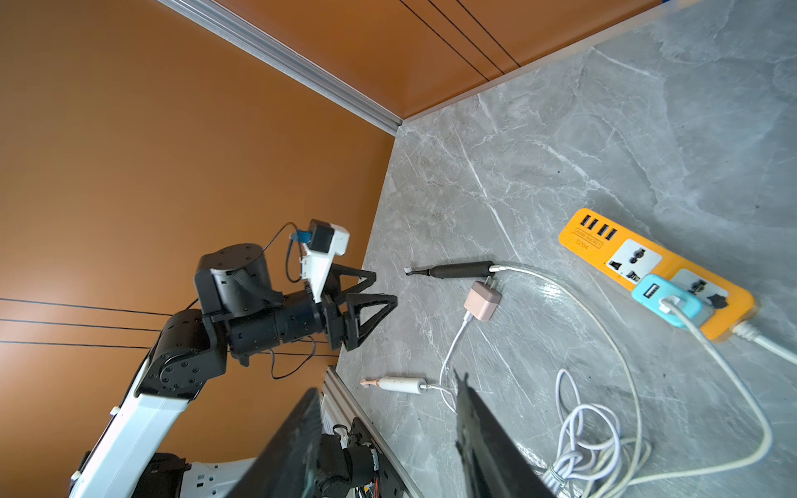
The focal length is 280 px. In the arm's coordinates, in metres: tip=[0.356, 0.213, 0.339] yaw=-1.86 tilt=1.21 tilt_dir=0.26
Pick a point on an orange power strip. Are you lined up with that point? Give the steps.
Orange power strip: at (612, 247)
Spot straight below the gripper: (666, 397)
Error right in the image: about 0.008 m (measured parallel to the ground, though from here the point appears left of the landing spot)
Error up in the image: about 0.136 m
Image right, in the arm's axes = (cos(yaw), sin(yaw)) = (cos(-1.86), sin(-1.86)) = (-0.285, -0.958)
Image up, in the arm's axes = (-sin(yaw), cos(yaw)) = (0.958, -0.285)
Move = error right * image right + error up * image up = 0.008 * (-0.285, -0.958) + 0.136 * (0.958, -0.285) = (0.128, -0.046) m
Target = tip + move = (0.356, 0.213) + (0.128, -0.046) = (0.484, 0.167) m
Distance to move = sqrt(0.128^2 + (-0.046)^2) = 0.136 m
Lined up (within 0.02 m)? 0.136 >= 0.02, so no
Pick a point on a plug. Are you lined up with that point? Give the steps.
Plug: at (482, 299)
Spot straight below the gripper: (666, 397)
Error right in the image: about -0.169 m
Error up in the image: about 0.122 m
Image right, in the arm's axes = (cos(yaw), sin(yaw)) = (cos(-1.86), sin(-1.86)) = (-0.285, -0.958)
Image up, in the arm's axes = (-sin(yaw), cos(yaw)) = (0.958, -0.285)
Move = error right * image right + error up * image up = -0.169 * (-0.285, -0.958) + 0.122 * (0.958, -0.285) = (0.165, 0.127) m
Target = tip + move = (0.356, 0.213) + (0.165, 0.127) = (0.521, 0.340) m
Distance to move = sqrt(0.165^2 + 0.127^2) = 0.208 m
Lined up (within 0.02 m)? 0.208 >= 0.02, so no
